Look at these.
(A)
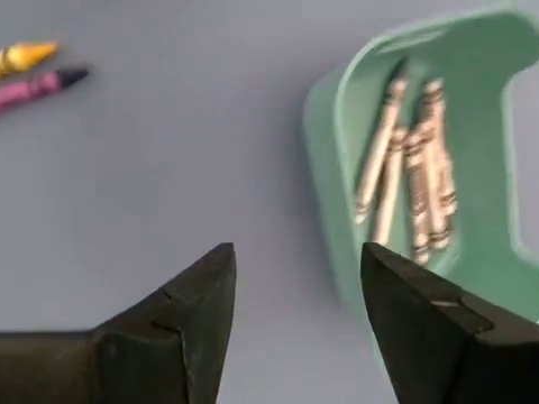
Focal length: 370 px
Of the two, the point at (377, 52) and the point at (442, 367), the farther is the point at (377, 52).
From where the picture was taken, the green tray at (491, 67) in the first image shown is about 17.4 cm away.
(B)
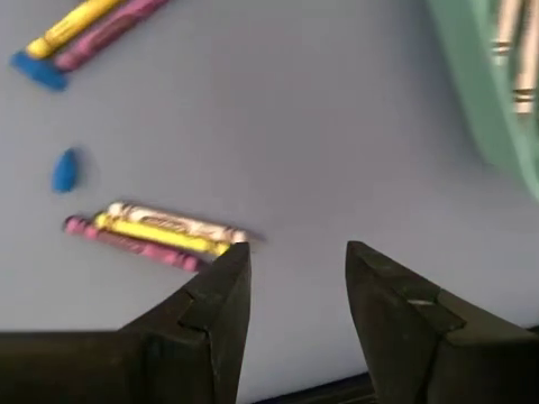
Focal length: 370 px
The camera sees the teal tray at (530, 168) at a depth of 14.5 cm.
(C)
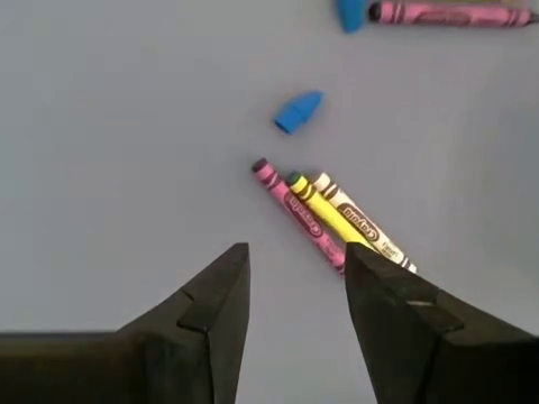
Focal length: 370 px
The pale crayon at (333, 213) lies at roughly 18.5 cm from the camera.
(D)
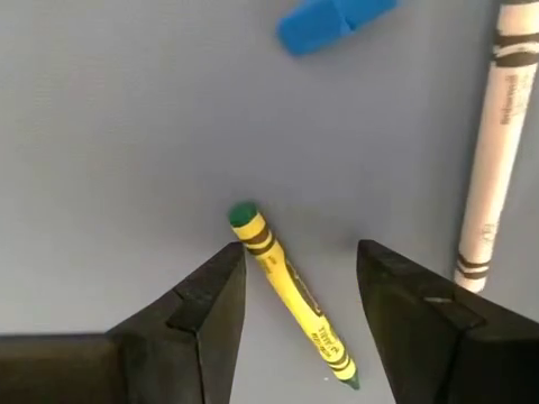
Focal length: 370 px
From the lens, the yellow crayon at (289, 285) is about 11.4 cm away.
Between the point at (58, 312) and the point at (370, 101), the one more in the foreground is the point at (370, 101).
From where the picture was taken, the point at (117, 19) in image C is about 15.7 cm away.
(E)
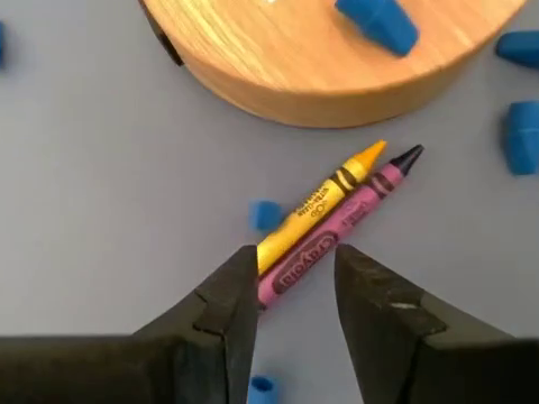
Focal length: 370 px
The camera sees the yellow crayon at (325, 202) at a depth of 13.0 cm.
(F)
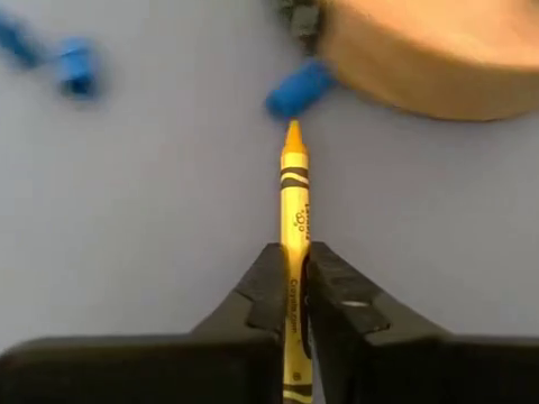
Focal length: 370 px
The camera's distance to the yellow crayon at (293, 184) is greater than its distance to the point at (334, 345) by 3.1 cm.
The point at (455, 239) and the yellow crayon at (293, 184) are 5.6 cm apart.
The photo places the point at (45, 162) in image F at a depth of 12.1 cm.
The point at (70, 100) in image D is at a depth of 9.1 cm.
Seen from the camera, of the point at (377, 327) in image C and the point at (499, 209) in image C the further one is the point at (499, 209) in image C.
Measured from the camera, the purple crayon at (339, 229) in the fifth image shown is 13.0 cm away.
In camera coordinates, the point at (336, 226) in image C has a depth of 18.7 cm.
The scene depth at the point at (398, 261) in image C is 19.8 cm.
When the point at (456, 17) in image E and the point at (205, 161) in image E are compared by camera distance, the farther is the point at (205, 161) in image E.
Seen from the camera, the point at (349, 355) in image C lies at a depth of 21.0 cm.
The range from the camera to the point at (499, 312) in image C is 22.3 cm.
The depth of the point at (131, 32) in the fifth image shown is 15.5 cm.
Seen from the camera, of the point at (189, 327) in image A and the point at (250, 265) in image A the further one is the point at (250, 265) in image A.
